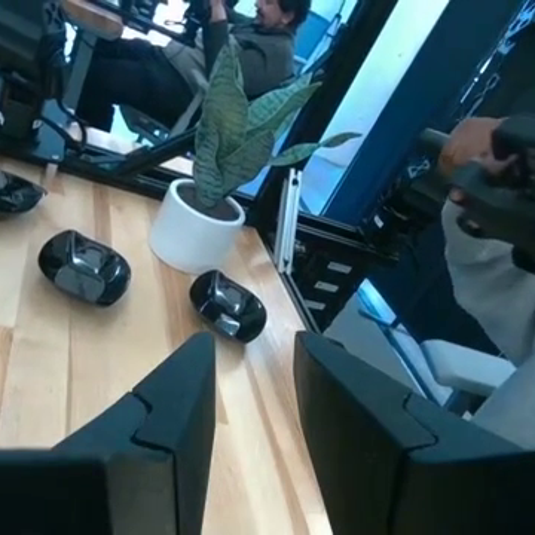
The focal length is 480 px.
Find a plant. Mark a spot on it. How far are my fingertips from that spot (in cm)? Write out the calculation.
Where the fingertips would meet: at (259, 356), depth ≈ 11.0 cm
Plant: at (242, 125), depth ≈ 48.3 cm
Forward = object depth - fingertip depth = 48.3 - 11.0 = 37.3 cm
Right of the fingertips ≈ 1.9 cm
Down from the fingertips ≈ -16.6 cm
Total distance = sqrt(forward^2 + right^2 + down^2) = sqrt(37.3^2 + 1.9^2 + (-16.6)^2) = 40.9 cm
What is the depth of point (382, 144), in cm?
313.0
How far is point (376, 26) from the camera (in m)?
0.575
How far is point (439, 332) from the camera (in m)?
2.280
